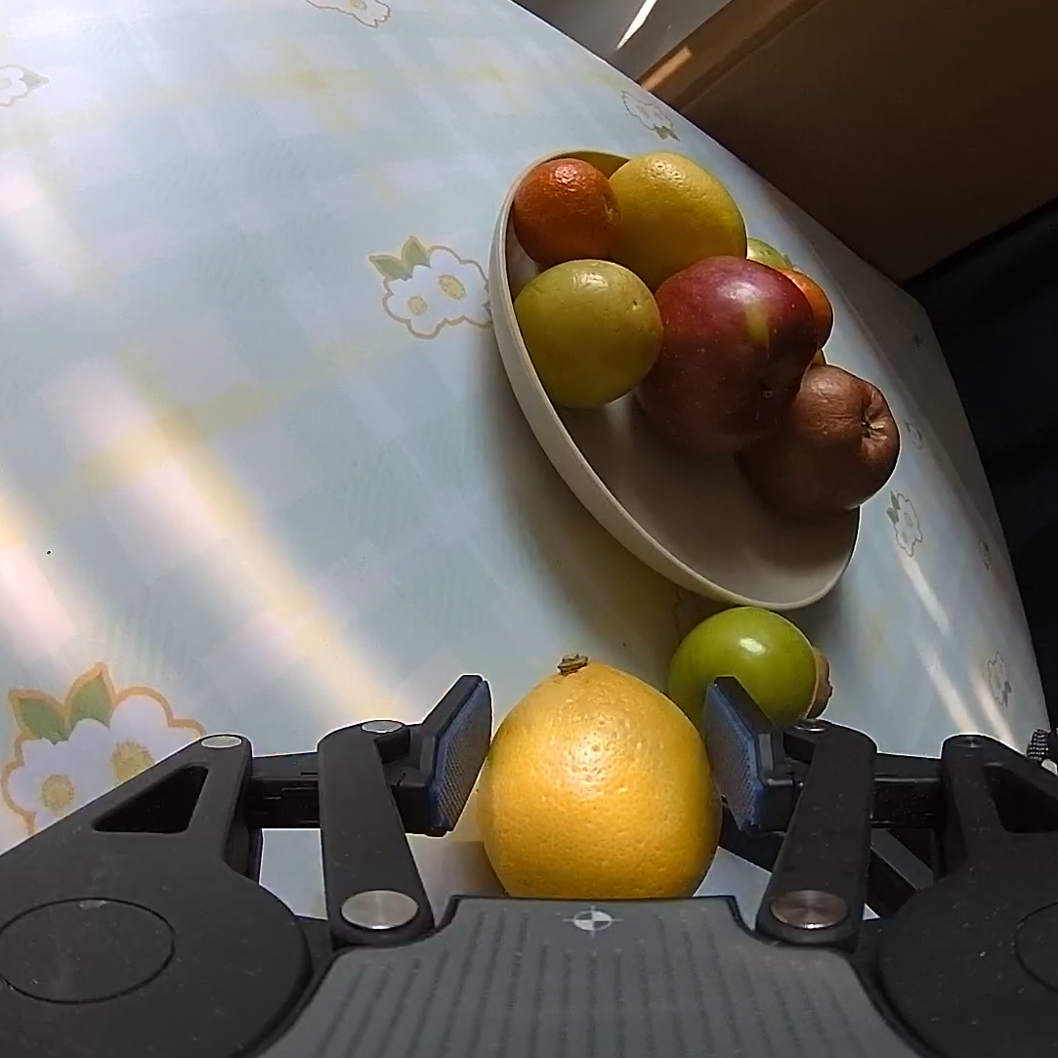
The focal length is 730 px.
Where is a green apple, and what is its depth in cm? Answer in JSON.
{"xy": [745, 643], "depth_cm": 20.6}
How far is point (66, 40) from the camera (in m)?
0.148
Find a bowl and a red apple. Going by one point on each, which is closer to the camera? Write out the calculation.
Bowl: at (686, 515), depth ≈ 26.2 cm
Red apple: at (740, 338), depth ≈ 22.0 cm
Comparison: 22.0 < 26.2
Closer to the camera: red apple
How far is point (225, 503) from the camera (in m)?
0.154
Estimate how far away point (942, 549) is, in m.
0.441
